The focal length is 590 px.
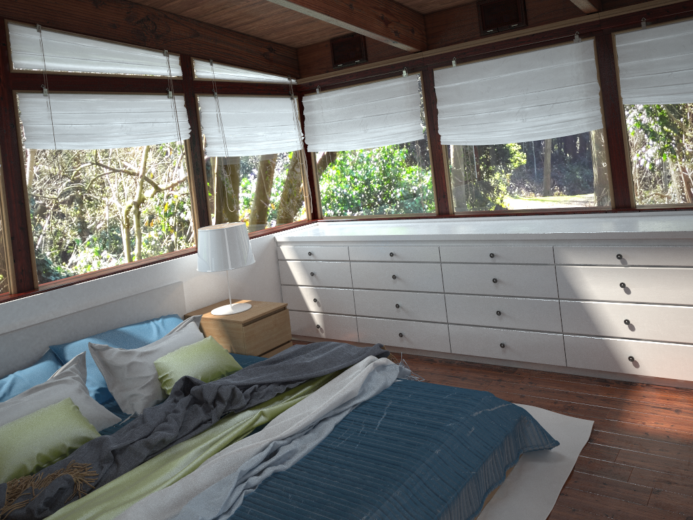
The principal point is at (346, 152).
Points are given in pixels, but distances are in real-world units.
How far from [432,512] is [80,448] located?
1456mm

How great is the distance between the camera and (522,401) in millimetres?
3330

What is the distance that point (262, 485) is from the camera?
2213 mm

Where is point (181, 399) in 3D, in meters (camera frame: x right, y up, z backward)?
(-0.75, -1.13, -2.69)

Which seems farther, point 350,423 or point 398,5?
point 398,5

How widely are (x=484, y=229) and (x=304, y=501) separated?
236 cm

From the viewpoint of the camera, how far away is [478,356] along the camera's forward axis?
3.98m

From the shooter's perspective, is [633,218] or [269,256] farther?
[269,256]

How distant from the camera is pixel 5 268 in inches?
134

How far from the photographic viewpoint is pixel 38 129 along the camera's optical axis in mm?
3573

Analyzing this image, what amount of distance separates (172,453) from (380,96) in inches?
129

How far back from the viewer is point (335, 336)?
466cm

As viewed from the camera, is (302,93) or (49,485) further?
(302,93)

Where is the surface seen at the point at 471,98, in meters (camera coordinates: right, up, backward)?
(0.96, 0.42, -4.53)

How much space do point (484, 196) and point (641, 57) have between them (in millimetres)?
1495

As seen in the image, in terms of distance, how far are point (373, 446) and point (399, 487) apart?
0.30 metres

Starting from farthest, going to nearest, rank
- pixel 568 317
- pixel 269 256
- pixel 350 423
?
pixel 269 256 > pixel 568 317 > pixel 350 423

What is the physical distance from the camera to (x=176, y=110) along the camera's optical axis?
4.43 meters

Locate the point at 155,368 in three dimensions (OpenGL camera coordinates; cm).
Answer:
(-103, -117, -319)

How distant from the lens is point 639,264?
3325 mm

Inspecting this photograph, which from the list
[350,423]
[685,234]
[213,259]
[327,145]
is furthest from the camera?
[327,145]

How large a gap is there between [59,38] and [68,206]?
1.07m

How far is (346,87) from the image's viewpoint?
5.30 metres
